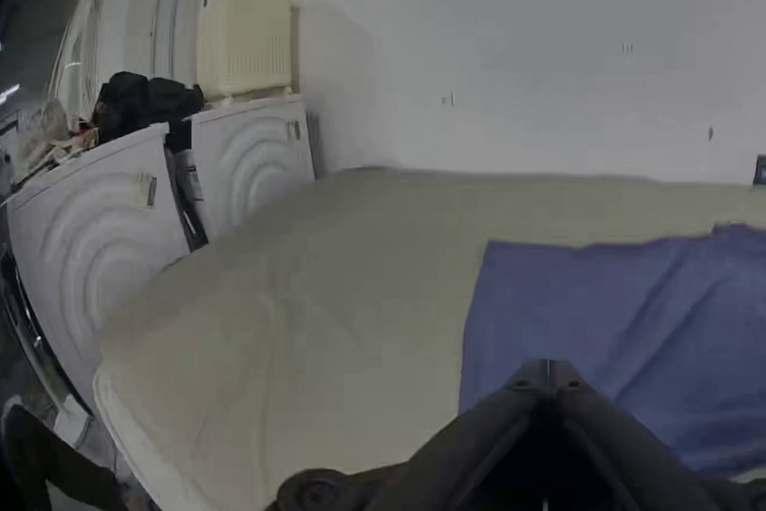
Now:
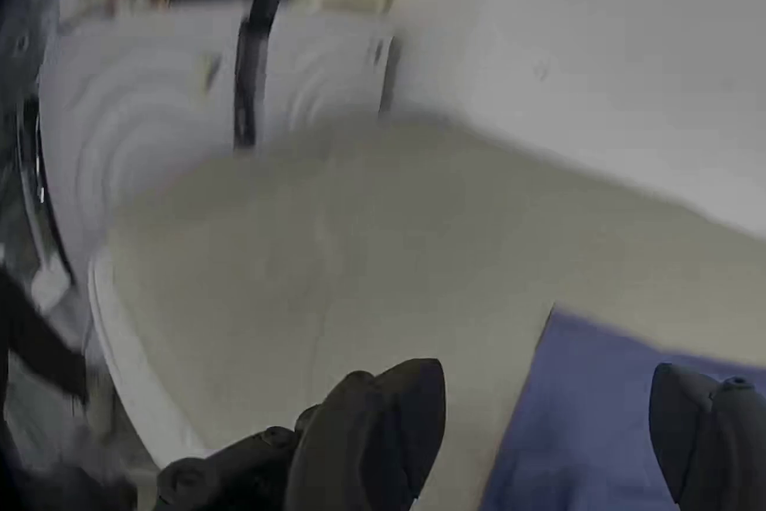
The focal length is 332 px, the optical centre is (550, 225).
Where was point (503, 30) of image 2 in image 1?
[402, 72]
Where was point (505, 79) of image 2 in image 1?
[418, 117]
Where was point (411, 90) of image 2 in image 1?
[338, 155]
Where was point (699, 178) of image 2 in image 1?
[628, 148]
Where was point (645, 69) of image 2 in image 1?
[541, 64]
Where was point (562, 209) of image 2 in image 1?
[486, 219]
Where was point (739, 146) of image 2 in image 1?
[657, 104]
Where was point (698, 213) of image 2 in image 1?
[637, 182]
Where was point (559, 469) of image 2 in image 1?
hidden
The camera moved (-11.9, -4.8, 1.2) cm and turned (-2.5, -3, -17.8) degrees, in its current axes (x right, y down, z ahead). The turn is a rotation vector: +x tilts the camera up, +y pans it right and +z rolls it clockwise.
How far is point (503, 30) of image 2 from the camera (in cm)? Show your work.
In image 1: (402, 72)
Lens distortion: too large to triangulate
Estimated depth ≈ 108.4 cm
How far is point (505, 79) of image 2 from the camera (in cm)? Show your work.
In image 1: (418, 117)
Lens distortion: too large to triangulate
Estimated depth ≈ 115.4 cm
